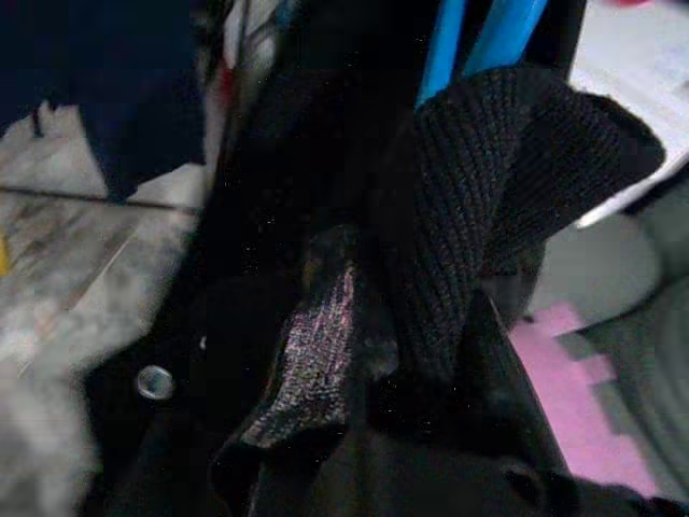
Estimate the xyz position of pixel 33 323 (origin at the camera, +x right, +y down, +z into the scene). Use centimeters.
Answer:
(-62.8, 14.4, 87.7)

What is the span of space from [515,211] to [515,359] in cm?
2.5

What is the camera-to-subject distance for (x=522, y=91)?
0.207ft

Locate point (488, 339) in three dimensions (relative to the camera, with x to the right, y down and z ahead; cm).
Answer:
(2.2, 1.3, 6.6)

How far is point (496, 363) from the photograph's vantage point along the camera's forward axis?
0.063 m

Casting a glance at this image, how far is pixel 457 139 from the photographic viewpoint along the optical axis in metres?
0.061

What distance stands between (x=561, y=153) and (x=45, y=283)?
1.107 m

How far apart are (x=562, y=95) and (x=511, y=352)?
0.040 metres

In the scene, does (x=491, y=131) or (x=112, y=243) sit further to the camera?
(x=112, y=243)

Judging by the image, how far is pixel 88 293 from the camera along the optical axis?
37.83 inches

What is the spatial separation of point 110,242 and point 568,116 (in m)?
1.172

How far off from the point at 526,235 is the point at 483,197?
0.071 ft

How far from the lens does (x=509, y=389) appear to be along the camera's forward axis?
6.1cm

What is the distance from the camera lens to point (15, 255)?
0.944m

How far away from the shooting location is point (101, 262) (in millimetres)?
1028

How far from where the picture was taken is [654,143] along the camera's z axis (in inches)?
2.98

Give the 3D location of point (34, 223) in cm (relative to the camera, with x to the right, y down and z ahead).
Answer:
(-72.4, -6.8, 101.5)

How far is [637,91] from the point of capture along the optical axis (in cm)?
52.1

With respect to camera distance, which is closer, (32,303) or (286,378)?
(286,378)

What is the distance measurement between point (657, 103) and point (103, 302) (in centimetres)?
104.4
